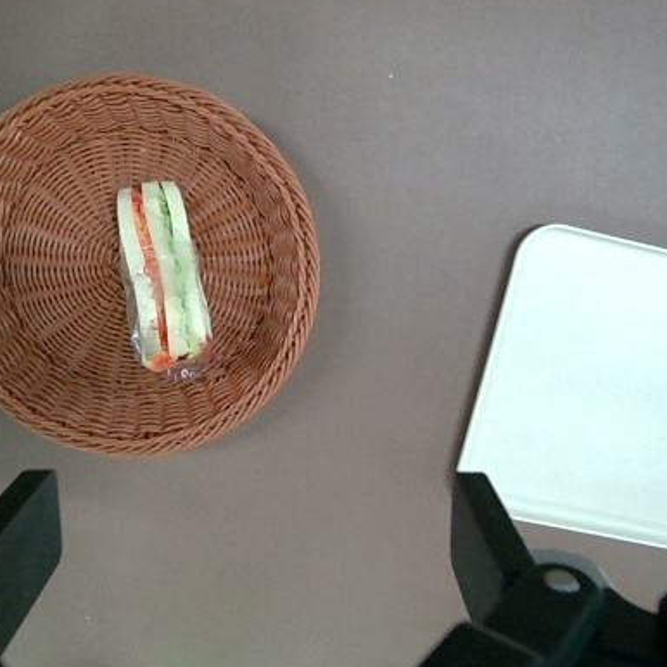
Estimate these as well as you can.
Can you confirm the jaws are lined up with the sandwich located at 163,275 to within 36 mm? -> No
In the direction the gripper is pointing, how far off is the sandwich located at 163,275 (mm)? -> 310
